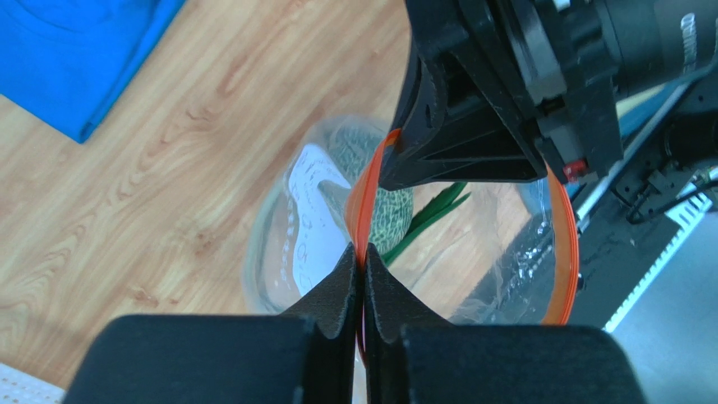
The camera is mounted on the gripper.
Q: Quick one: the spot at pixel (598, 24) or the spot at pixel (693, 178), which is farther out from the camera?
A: spot at pixel (693, 178)
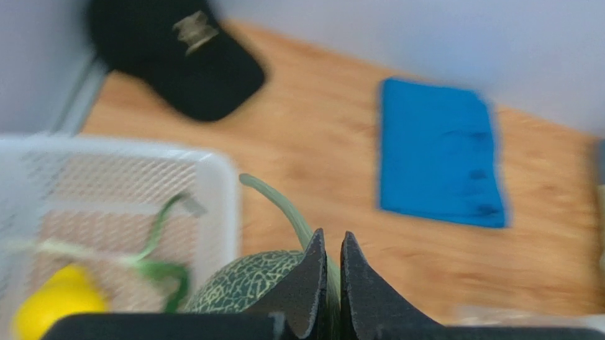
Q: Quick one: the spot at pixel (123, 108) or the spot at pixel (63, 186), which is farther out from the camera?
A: spot at pixel (123, 108)
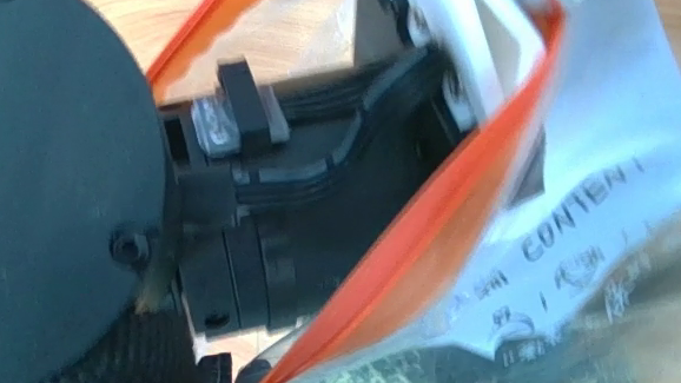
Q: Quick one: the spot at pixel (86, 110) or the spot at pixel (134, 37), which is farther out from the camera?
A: spot at pixel (134, 37)
